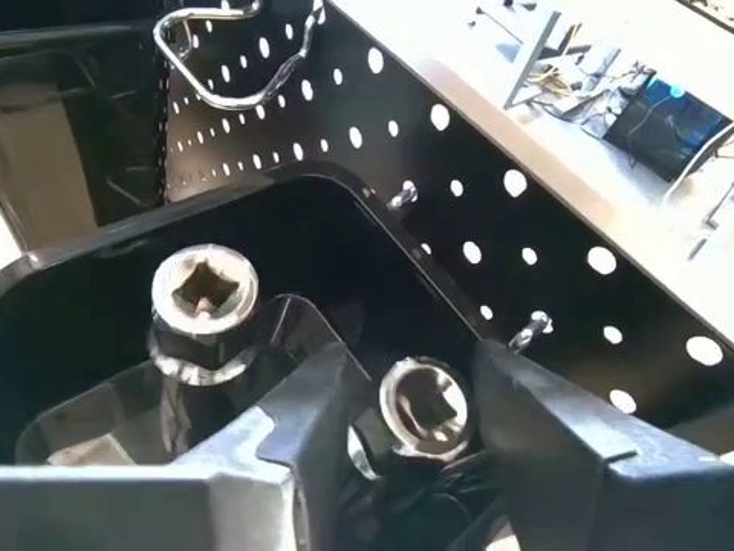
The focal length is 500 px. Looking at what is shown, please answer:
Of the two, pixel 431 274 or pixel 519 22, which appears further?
pixel 519 22

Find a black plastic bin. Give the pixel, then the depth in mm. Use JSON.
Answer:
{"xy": [54, 306], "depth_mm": 111}

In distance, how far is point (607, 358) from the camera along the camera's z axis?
0.334 ft

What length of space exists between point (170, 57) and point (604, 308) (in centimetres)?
13.7

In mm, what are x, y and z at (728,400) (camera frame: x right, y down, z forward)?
(60, 21, 81)

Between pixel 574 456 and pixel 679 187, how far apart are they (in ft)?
9.736

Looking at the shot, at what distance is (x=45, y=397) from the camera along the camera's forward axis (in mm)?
128

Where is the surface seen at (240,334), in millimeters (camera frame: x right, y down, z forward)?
(-26, 12, 102)

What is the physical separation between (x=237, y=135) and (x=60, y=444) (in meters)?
0.129

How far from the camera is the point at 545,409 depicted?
0.072m

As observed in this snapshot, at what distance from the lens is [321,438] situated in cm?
7.3

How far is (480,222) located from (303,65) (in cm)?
7.7

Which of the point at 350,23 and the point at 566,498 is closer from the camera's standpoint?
the point at 566,498

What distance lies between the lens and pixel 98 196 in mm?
216

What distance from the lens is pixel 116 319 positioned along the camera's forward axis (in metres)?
0.126

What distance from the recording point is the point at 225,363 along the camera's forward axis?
106 mm

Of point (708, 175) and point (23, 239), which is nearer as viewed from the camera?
point (23, 239)

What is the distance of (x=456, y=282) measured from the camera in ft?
0.443
